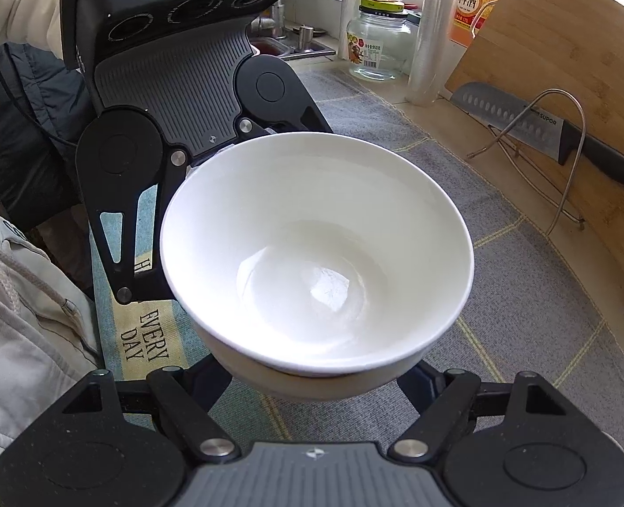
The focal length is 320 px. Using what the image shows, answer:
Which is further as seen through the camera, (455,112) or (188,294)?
(455,112)

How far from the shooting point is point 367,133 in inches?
15.39

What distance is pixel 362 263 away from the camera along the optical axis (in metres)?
0.144

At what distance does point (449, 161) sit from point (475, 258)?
0.143m

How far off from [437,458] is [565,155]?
0.349 m

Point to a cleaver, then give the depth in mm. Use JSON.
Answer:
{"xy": [560, 137], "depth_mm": 257}

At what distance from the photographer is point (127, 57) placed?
10.7cm

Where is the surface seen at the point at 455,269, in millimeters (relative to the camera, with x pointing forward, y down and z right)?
(105, 5, 49)

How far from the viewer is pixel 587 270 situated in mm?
276

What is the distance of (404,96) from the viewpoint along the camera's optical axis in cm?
48.6

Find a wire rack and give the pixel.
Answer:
[565,159]

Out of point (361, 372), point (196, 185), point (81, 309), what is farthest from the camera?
point (81, 309)

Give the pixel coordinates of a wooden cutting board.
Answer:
[569, 62]

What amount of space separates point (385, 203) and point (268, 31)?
2.587 ft

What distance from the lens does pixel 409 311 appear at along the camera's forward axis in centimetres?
11.9

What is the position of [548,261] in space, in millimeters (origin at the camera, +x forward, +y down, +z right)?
(281, 4, 248)

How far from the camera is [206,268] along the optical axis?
11.9 cm

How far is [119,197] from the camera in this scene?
12.5 cm

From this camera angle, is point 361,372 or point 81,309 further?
point 81,309

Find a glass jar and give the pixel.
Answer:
[377,44]

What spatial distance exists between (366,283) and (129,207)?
0.359 ft
